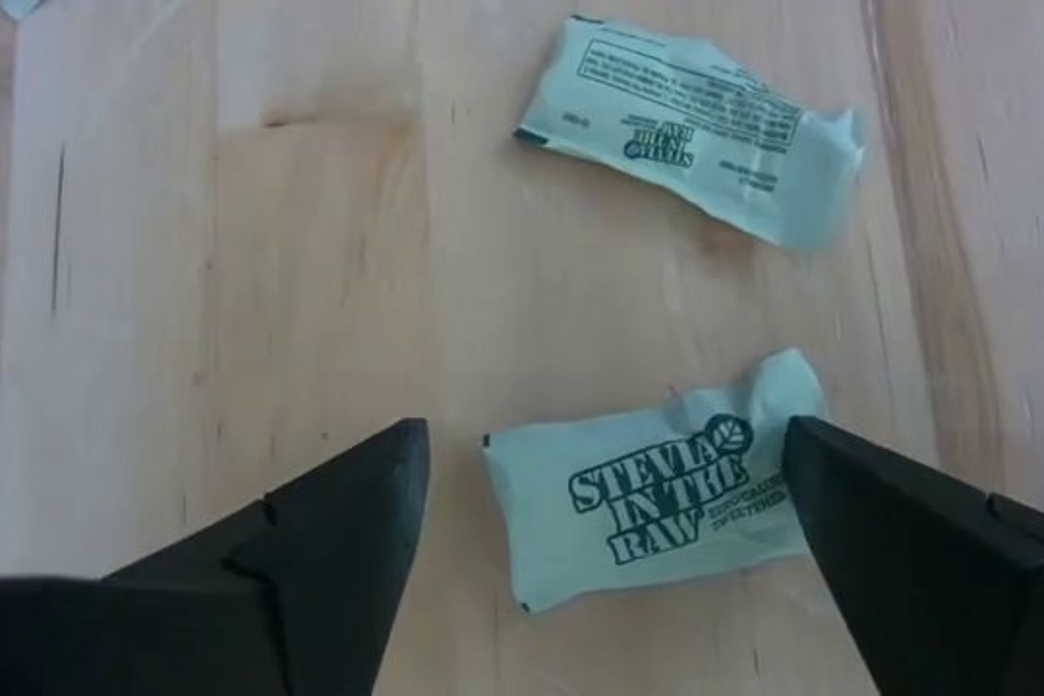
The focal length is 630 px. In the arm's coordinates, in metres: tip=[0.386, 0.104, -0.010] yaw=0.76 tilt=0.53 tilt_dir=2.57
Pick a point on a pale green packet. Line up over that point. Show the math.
Pale green packet: pixel (642, 492)
Where the gripper would land: (625, 451)
Gap right in the image ~ 0.003 m
Gap up in the image ~ -0.007 m
Image right, in the arm's axes = (cos(yaw), sin(yaw)) = (cos(0.76), sin(0.76)) = (0.725, 0.689)
Image up, in the arm's axes = (-sin(yaw), cos(yaw)) = (-0.689, 0.725)
Move = gap right * image right + gap up * image up = 0.003 * (0.725, 0.689) + (-0.007) * (-0.689, 0.725) = (0.007, -0.003) m
Goal = tip + move = (0.386, 0.104) + (0.007, -0.003) = (0.393, 0.101) m
Distance to move = sqrt(0.007**2 + (-0.003)**2) = 0.008 m
Lined up before moving (within 0.02 m)? 0.008 < 0.02, so yes
